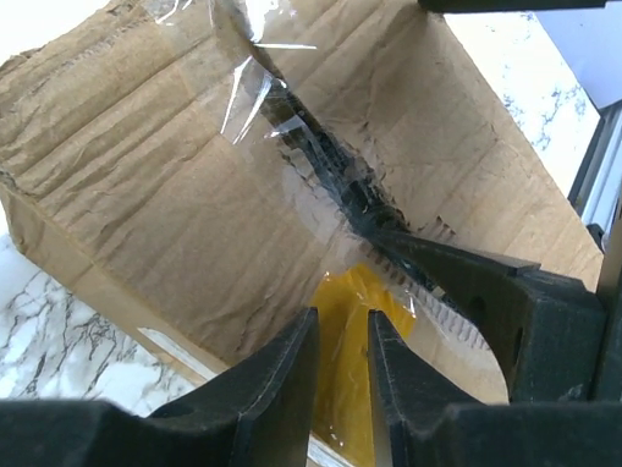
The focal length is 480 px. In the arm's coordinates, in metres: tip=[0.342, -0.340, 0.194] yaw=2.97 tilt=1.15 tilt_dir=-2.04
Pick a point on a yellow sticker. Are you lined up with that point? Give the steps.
Yellow sticker: at (345, 297)
Spot straight below the gripper: (339, 320)
Error right in the image ≈ 0.004 m
Error up in the image ≈ 0.008 m
Image right, in the arm's axes = (cos(yaw), sin(yaw)) = (cos(2.97), sin(2.97)) = (-0.985, 0.171)
Image up, in the arm's axes = (-sin(yaw), cos(yaw)) = (-0.171, -0.985)
Move = error right · image right + error up · image up = 0.004 · (-0.985, 0.171) + 0.008 · (-0.171, -0.985) = (-0.005, -0.007) m
Target = tip + move = (0.342, -0.340) + (-0.005, -0.007) = (0.337, -0.347) m
Distance to move = √((-0.005)² + (-0.007)²) = 0.009 m
Lined up (within 0.02 m)? 0.009 < 0.02, so yes
